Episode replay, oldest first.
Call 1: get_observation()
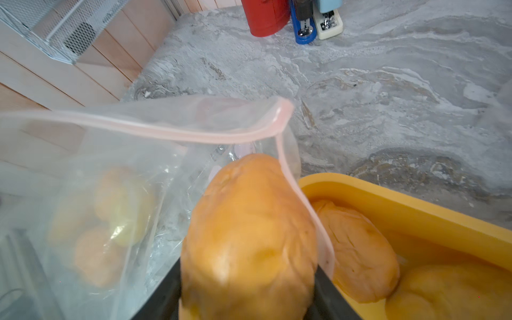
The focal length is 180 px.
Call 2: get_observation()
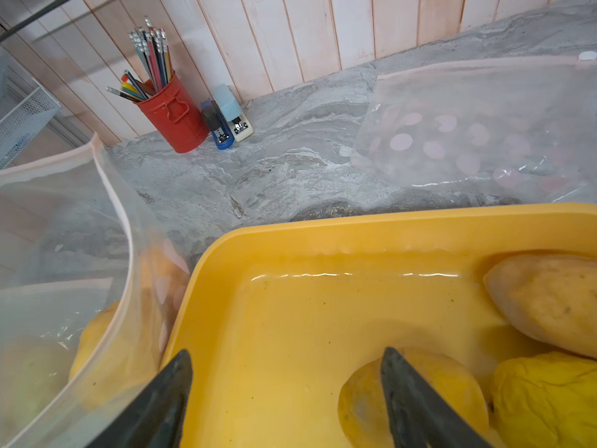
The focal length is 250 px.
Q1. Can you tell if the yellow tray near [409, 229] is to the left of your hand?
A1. no

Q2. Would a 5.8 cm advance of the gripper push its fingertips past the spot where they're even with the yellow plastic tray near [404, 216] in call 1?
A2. yes

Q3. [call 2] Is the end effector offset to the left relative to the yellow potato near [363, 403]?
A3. yes

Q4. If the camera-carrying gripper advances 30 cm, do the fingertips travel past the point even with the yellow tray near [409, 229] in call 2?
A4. yes

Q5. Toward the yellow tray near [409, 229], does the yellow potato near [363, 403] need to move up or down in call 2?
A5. up

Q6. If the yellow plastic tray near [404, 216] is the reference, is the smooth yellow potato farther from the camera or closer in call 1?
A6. closer

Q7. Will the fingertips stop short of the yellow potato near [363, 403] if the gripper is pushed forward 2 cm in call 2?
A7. yes

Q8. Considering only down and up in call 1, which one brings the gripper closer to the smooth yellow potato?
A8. up

